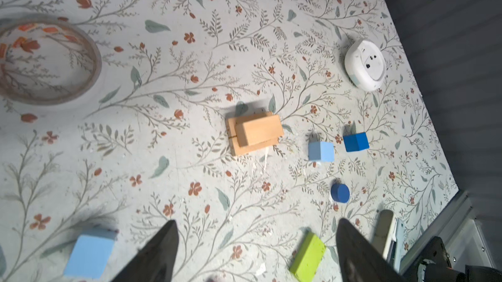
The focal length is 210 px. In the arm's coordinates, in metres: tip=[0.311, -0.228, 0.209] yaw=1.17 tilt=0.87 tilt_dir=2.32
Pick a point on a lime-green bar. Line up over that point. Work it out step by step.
Lime-green bar: at (307, 259)
Going straight down, the gripper lands at: (186, 200)
Error right in the image ≈ 0.175 m
Error up in the image ≈ -0.081 m
Image right, in the arm's axes = (cos(yaw), sin(yaw)) = (cos(1.17), sin(1.17)) = (0.390, 0.921)
Image up, in the arm's axes = (-sin(yaw), cos(yaw)) = (-0.921, 0.390)
Move = error right · image right + error up · image up = 0.175 · (0.390, 0.921) + (-0.081) · (-0.921, 0.390) = (0.143, 0.130) m
New position = tip + move = (0.311, -0.228) + (0.143, 0.130) = (0.454, -0.098) m
Length of the move = √(0.143² + 0.130²) = 0.193 m
Lined up already (within 0.02 m)? 0.193 ≥ 0.02, so no
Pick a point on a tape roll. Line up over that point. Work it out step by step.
Tape roll: at (40, 60)
Going straight down, the gripper lands at: (186, 200)
Error right in the image ≈ -0.167 m
Error up in the image ≈ 0.140 m
Image right, in the arm's axes = (cos(yaw), sin(yaw)) = (cos(1.17), sin(1.17)) = (0.390, 0.921)
Image up, in the arm's axes = (-sin(yaw), cos(yaw)) = (-0.921, 0.390)
Move = error right · image right + error up · image up = -0.167 · (0.390, 0.921) + 0.140 · (-0.921, 0.390) = (-0.194, -0.099) m
New position = tip + move = (0.311, -0.228) + (-0.194, -0.099) = (0.117, -0.327) m
Length of the move = √((-0.194)² + (-0.099)²) = 0.218 m
Lined up already (within 0.02 m)? 0.218 ≥ 0.02, so no
